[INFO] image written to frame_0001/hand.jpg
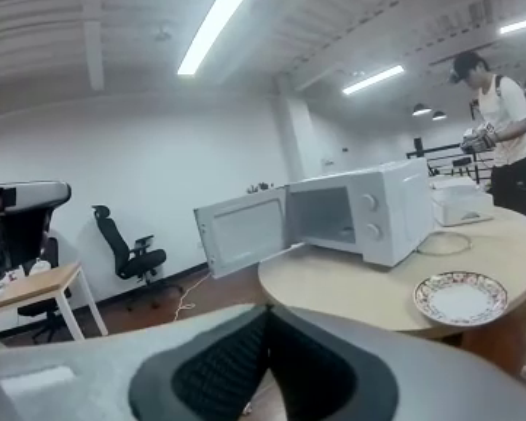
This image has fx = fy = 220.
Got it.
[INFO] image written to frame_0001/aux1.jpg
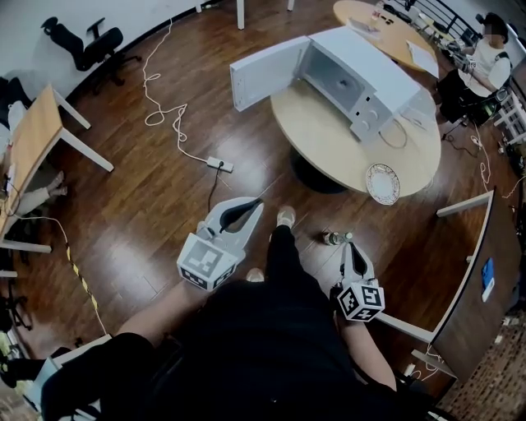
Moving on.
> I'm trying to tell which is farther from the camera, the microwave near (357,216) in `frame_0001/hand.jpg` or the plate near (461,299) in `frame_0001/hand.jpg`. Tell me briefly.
My answer is the microwave.
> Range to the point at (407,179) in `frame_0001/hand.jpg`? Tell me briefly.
It's about 50.4 cm away.
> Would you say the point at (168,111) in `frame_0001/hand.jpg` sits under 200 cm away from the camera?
no
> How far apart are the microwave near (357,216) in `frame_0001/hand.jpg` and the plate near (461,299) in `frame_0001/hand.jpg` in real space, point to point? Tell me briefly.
29.3 cm
